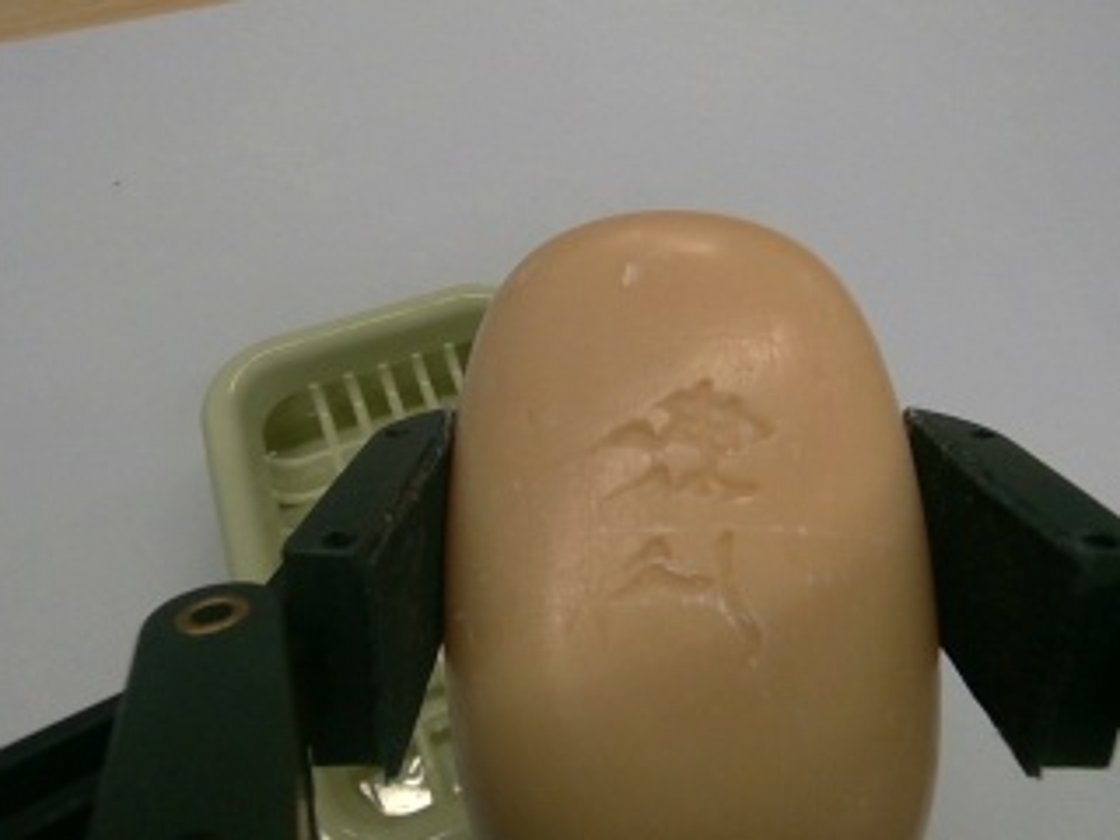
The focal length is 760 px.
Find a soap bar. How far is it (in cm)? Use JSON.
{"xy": [694, 652], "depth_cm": 7.3}
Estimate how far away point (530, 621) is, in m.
0.077
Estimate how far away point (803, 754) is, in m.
0.073
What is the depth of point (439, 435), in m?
0.092
